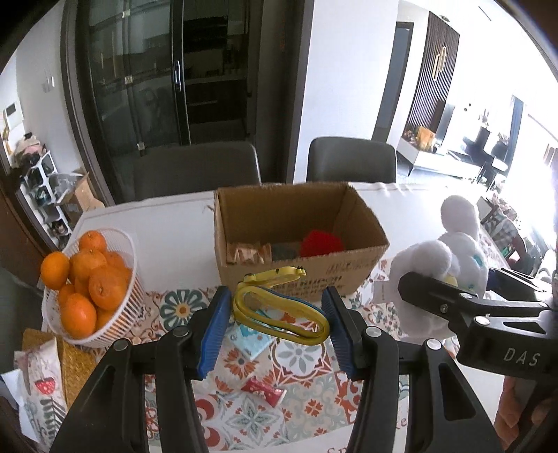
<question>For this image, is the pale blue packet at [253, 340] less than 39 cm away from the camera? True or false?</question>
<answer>true</answer>
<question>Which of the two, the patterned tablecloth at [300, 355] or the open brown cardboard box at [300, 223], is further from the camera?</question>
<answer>open brown cardboard box</answer>
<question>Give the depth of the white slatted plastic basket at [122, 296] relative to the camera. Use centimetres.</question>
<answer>25.9</answer>
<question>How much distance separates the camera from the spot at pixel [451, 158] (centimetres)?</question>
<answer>210.3</answer>
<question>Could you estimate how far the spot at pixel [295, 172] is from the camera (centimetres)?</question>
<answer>155.5</answer>
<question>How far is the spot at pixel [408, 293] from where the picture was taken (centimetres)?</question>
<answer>10.9</answer>
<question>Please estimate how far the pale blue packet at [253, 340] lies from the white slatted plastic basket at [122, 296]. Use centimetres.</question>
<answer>21.5</answer>
